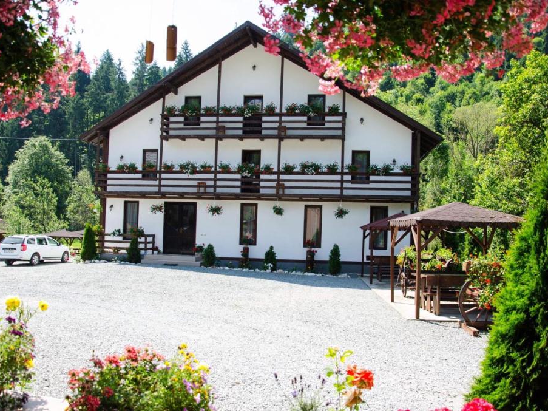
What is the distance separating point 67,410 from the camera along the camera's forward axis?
13.2 ft

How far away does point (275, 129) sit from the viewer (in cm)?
2320

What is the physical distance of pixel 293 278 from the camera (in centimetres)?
1953

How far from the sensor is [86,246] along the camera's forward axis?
2296 centimetres

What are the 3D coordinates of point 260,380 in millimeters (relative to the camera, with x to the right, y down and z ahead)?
(-174, 2186, 6457)

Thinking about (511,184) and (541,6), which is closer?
(541,6)

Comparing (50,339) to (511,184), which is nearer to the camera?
(50,339)

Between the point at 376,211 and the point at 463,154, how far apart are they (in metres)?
27.1

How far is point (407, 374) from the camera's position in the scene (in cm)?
696

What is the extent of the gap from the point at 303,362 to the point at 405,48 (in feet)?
16.8

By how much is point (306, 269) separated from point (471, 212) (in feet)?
35.5

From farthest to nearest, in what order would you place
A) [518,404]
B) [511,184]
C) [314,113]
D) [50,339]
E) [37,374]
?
[511,184] > [314,113] > [50,339] > [37,374] > [518,404]

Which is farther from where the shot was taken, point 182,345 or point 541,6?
point 182,345

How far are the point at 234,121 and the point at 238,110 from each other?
2.51 feet

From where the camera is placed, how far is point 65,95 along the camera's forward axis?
14.3ft

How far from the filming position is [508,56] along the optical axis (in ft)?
171

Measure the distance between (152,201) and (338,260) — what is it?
30.2ft

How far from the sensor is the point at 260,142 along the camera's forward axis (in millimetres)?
23813

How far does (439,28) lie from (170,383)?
10.2 feet

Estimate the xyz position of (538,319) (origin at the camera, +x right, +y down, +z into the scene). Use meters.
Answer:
(2.13, 0.91, 4.17)

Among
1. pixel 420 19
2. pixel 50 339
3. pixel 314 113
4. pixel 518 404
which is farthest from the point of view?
pixel 314 113

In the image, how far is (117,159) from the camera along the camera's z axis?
25254 millimetres

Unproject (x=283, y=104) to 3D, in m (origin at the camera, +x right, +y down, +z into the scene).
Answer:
(0.45, -4.64, 23.86)
